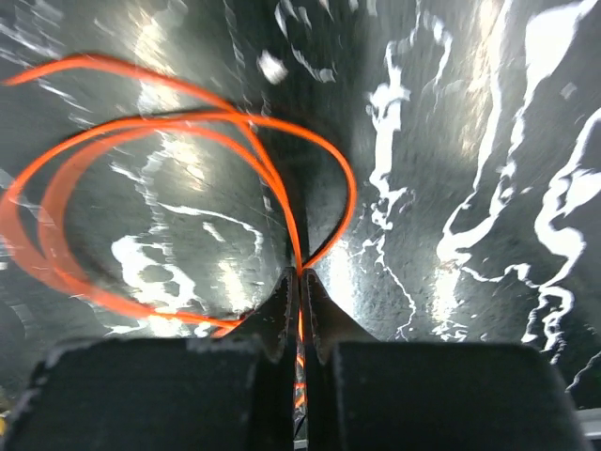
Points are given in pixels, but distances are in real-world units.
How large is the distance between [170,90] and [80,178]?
0.152 ft

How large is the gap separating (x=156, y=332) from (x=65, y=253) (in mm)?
57

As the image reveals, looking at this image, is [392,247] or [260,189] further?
[392,247]

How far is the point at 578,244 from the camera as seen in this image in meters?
0.16

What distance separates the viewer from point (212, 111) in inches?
4.41

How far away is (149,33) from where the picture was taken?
98 millimetres

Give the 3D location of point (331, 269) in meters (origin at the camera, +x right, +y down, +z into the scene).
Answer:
(0.012, 0.017, 0.157)

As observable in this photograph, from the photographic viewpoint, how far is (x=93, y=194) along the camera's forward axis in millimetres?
128

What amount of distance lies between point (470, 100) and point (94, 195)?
13.0cm

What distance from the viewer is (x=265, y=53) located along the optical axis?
10.3 cm

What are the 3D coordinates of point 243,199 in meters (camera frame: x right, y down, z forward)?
(-0.022, -0.011, 0.132)

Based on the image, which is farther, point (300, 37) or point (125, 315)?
point (125, 315)

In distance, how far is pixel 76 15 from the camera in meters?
0.09

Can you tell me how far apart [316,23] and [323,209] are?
0.202 ft

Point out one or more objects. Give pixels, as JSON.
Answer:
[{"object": "thin orange cable", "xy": [291, 221]}]

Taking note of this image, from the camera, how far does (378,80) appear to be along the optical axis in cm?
10.9

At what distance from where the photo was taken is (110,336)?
0.18 meters

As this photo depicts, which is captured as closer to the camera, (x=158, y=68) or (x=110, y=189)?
(x=158, y=68)
